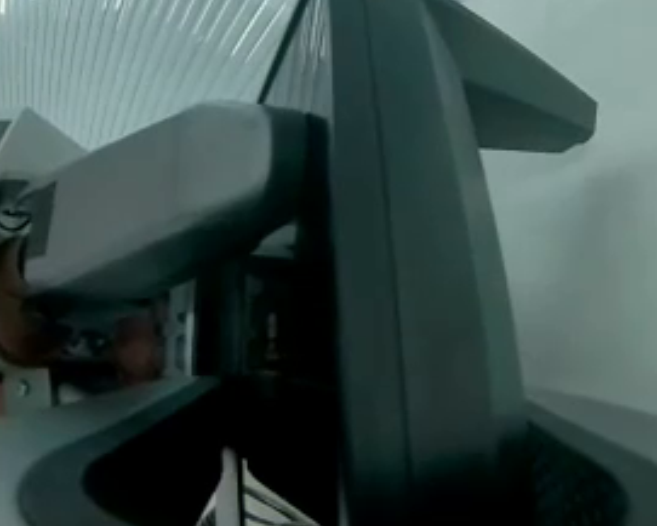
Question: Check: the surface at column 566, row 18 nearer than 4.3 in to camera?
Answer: no

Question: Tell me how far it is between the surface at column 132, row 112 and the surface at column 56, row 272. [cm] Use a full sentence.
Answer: The actual distance between the surface at column 132, row 112 and the surface at column 56, row 272 is close to 62.8 cm.

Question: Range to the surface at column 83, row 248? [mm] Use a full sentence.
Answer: Seen from the camera, the surface at column 83, row 248 lies at a depth of 66 mm.

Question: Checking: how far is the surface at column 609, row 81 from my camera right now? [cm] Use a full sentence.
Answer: The surface at column 609, row 81 has a depth from the camera of 12.9 cm.

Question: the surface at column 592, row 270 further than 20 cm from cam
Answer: no

